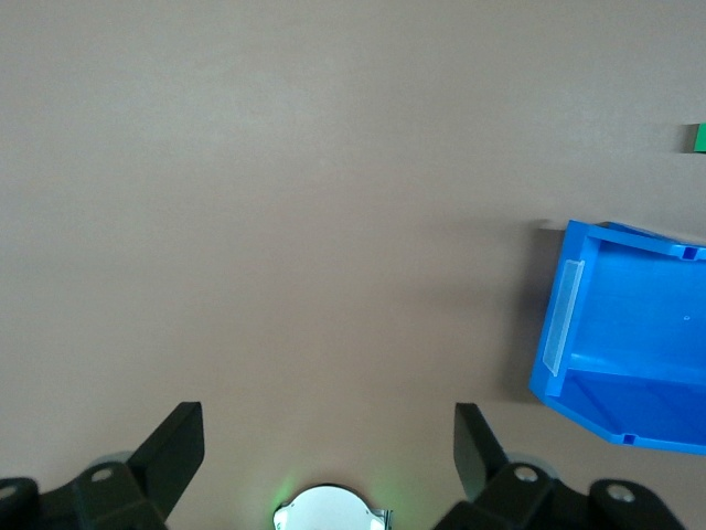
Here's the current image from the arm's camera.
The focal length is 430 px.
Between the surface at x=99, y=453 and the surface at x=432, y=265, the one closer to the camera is the surface at x=432, y=265.
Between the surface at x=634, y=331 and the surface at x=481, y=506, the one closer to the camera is the surface at x=481, y=506.
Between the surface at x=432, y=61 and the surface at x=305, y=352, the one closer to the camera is the surface at x=432, y=61.
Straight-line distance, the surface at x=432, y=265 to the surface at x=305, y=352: twenty-two centimetres.
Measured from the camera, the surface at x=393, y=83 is fifty-three centimetres away.
